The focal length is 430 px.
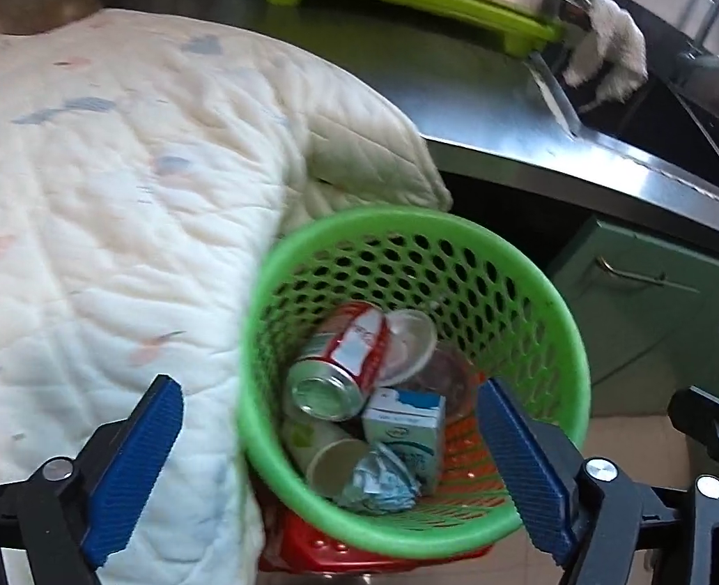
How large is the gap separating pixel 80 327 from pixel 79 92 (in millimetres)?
216

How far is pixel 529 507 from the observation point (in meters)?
0.08

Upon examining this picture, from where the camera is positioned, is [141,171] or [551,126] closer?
[141,171]

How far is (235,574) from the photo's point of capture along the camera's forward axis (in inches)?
7.83

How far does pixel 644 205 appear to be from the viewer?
0.36m

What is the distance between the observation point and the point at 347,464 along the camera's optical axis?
378mm

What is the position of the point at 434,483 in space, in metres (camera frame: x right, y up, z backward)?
(0.074, -0.185, -0.384)

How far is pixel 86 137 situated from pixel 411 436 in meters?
0.34

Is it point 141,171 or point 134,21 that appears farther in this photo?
point 134,21

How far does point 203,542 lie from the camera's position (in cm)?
15.7

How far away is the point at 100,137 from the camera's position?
24.0 cm

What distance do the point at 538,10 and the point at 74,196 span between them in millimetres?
491

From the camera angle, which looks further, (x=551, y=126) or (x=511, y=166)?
(x=551, y=126)

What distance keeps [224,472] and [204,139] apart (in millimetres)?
203

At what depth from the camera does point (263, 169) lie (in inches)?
10.08

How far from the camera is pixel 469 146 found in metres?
0.33

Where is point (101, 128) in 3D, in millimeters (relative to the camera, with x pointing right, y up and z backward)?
(-179, 112, -244)
